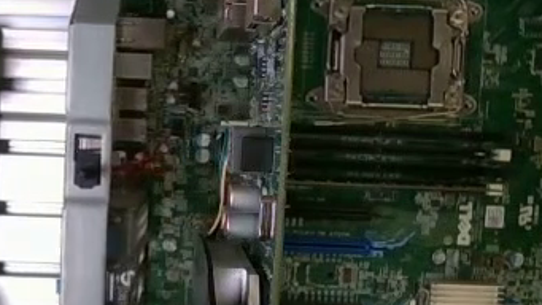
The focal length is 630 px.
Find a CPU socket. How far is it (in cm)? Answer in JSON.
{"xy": [396, 42], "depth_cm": 37.1}
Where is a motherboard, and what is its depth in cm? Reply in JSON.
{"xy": [399, 121], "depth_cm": 37.4}
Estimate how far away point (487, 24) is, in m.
0.372
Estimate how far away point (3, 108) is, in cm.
39.8
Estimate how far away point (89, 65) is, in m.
0.227
